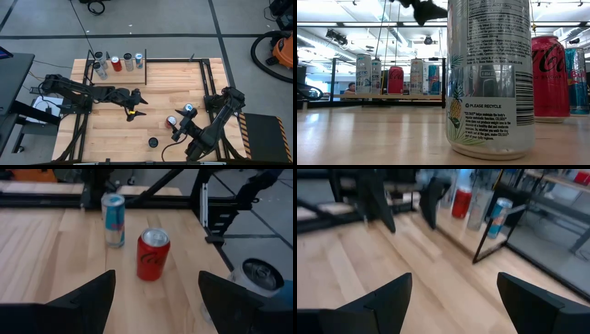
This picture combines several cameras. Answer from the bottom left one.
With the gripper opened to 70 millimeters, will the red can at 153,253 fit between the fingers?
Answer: Yes
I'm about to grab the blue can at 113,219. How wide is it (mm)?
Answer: About 49 millimeters.
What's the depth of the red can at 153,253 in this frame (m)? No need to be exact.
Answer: Close to 0.28 meters.
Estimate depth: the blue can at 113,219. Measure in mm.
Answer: The blue can at 113,219 sits about 347 millimeters away.
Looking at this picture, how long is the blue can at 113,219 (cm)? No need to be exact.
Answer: I make the blue can at 113,219 about 14 centimeters.
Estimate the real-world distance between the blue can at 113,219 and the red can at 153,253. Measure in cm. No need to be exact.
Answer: roughly 14 centimeters
